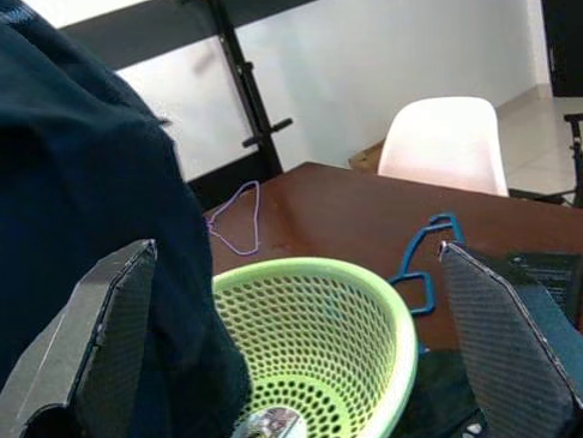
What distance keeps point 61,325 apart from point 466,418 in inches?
15.96

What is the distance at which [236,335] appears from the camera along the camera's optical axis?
21.57 inches

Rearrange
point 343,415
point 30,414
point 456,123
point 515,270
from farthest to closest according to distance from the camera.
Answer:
1. point 456,123
2. point 343,415
3. point 515,270
4. point 30,414

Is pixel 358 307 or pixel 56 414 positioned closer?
pixel 56 414

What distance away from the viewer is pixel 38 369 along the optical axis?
0.070m

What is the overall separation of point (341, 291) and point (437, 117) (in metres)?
0.614

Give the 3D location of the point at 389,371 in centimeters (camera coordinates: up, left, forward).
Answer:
(-11.8, -7.5, 38.7)

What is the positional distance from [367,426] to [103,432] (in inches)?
10.75

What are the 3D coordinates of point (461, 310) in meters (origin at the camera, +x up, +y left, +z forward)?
(-0.019, -0.036, 0.107)

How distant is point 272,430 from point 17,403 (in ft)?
1.448

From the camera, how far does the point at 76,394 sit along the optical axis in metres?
0.067

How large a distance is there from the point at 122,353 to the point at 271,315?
0.467m

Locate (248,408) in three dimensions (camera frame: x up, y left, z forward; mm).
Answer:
(-190, 44, 495)

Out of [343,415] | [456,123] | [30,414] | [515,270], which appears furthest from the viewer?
[456,123]

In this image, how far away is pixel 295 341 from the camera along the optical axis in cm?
53.1

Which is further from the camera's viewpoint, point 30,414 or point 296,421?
point 296,421

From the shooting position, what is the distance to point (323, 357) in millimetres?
512

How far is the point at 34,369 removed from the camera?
0.230 ft

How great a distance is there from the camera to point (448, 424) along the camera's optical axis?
1.358 ft

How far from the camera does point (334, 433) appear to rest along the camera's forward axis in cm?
43.8

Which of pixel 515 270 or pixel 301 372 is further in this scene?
pixel 301 372

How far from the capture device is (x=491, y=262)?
0.096 meters

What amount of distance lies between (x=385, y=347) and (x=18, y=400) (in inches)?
15.14
